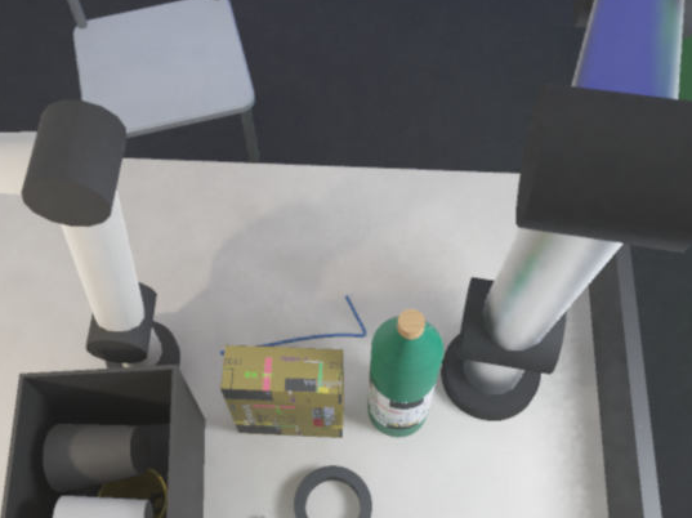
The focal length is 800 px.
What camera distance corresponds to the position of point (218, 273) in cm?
129.8

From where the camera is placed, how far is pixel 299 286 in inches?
50.63

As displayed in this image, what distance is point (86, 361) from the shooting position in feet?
4.017

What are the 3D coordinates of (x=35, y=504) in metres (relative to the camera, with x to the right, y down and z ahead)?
(-0.394, 0.312, 0.992)

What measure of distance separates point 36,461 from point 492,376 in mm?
613

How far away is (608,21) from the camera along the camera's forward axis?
71.5 cm

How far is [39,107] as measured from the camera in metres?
2.643

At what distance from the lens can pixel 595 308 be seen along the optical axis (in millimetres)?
1234

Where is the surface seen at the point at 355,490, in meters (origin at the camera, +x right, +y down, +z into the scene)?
(0.012, 0.323, 1.119)

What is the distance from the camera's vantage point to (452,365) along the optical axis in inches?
46.59

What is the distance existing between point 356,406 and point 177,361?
0.278 m

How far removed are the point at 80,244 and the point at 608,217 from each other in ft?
1.771

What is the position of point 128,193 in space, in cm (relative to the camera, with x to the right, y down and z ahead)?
(-37.7, -11.3, 137.5)

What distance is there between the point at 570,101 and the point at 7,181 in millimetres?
550

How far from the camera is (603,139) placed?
55.3cm

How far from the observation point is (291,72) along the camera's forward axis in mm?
2703
